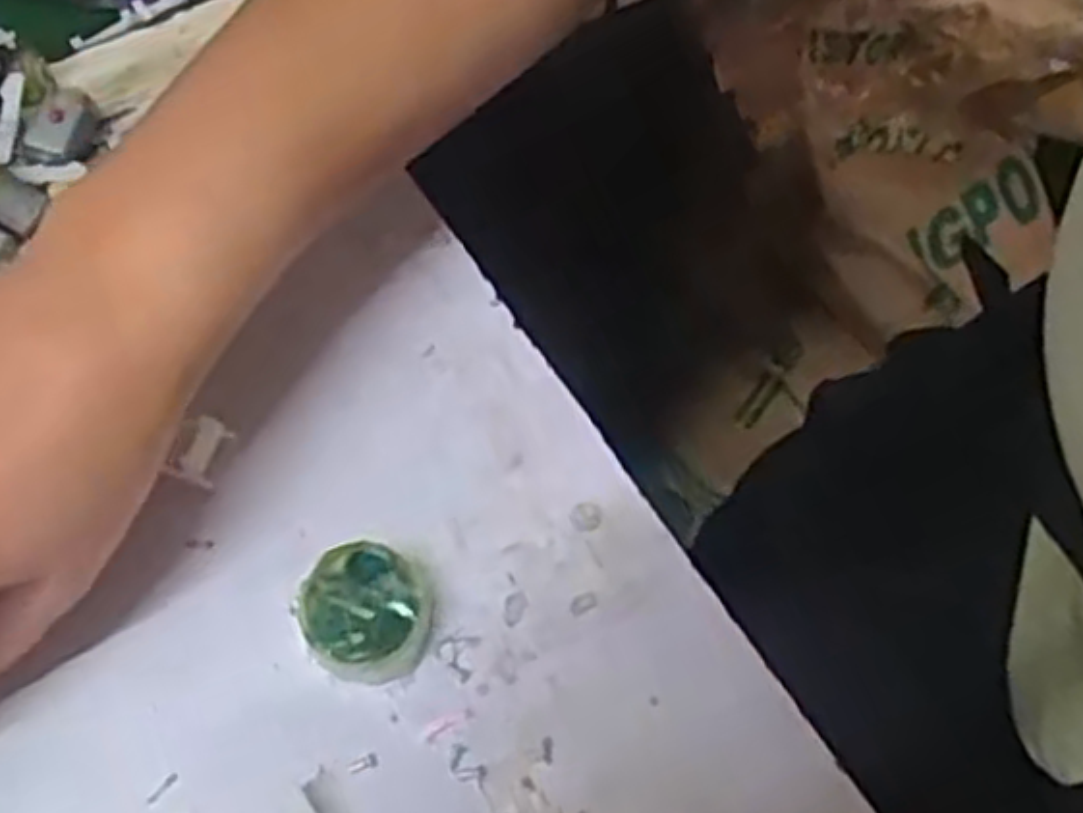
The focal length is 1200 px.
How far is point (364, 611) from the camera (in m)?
0.307
